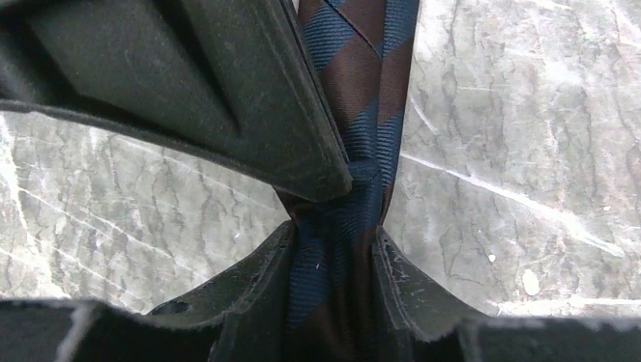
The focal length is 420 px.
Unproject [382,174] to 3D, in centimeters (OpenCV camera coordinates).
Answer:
(2.3, -0.2, 15.2)

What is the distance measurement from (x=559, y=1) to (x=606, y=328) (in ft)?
0.539

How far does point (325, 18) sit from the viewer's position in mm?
160

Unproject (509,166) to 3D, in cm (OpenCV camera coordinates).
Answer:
(6.9, -0.5, 14.8)

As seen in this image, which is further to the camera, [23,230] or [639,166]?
[23,230]

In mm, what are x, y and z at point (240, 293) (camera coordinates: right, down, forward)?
(-16, 23, 85)

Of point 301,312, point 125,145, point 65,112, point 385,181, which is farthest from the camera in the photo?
point 125,145

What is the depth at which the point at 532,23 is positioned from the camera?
156mm

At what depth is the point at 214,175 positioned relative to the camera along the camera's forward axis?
0.170 m

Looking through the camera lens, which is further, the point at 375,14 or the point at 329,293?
the point at 375,14

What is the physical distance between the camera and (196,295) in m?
0.084

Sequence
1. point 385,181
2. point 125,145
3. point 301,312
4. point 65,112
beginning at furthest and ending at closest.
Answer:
point 125,145, point 385,181, point 301,312, point 65,112

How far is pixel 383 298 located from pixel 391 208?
0.073m

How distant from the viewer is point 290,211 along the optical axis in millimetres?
153

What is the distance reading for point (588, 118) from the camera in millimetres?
146

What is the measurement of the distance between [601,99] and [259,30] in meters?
0.130

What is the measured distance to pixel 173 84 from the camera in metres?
0.092

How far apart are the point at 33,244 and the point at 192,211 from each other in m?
0.070

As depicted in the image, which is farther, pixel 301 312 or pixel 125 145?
pixel 125 145

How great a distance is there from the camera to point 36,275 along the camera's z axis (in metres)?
0.177

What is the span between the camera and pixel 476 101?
155mm

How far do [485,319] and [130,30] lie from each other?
0.085m

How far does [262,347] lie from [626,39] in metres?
0.167
